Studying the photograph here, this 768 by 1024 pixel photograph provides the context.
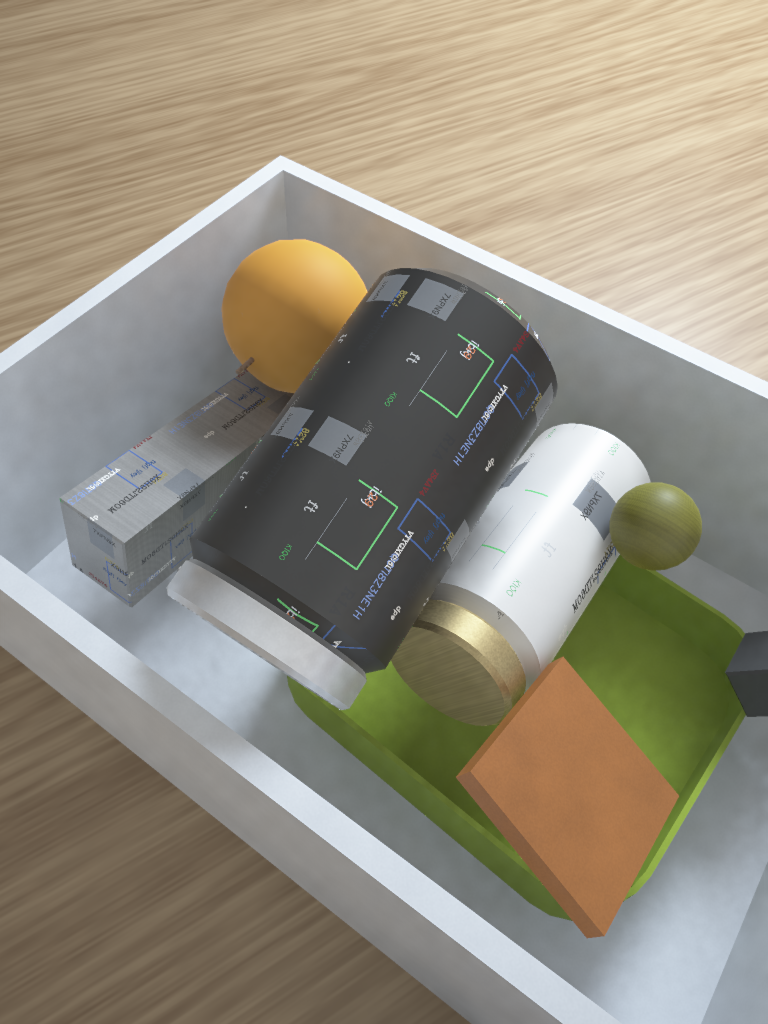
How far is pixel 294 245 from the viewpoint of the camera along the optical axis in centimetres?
36.5

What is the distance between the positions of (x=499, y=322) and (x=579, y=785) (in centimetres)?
16.1

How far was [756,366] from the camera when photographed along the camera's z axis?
0.532 metres

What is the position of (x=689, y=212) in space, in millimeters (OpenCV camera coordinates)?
(230, -225, 622)

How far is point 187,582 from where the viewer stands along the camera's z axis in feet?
0.874

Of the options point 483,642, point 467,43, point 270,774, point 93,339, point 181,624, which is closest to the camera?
point 270,774

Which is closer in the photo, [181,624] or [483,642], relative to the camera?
[483,642]

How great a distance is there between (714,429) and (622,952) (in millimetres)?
227

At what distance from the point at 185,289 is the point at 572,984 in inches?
13.99

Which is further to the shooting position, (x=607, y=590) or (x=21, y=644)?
(x=607, y=590)

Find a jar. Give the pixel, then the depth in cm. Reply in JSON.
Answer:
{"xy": [370, 480], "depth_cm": 26.2}

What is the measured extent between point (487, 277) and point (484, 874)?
270 mm

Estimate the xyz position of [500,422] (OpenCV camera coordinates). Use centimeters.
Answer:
(4.0, -3.0, 28.2)

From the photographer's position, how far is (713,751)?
0.356 meters

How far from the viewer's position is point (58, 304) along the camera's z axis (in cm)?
54.0

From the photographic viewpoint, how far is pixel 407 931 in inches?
10.42

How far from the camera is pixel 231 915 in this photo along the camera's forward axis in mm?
339

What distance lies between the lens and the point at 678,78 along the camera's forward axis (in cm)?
73.4
